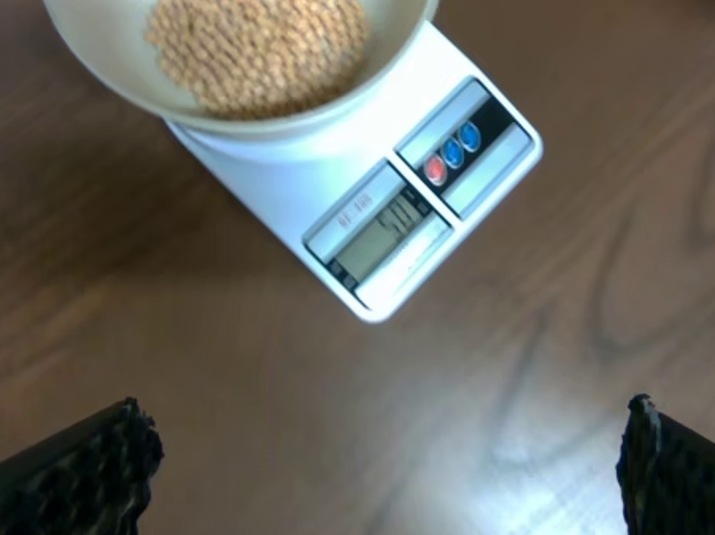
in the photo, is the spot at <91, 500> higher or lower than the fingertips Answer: lower
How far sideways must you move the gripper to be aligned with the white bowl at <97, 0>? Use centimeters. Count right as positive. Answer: -13.6
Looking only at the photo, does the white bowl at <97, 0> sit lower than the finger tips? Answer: no
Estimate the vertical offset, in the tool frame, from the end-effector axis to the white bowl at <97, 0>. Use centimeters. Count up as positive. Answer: 7.4
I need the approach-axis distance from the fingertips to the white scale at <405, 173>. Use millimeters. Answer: 211
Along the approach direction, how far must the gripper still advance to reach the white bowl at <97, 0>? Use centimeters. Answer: 19.1
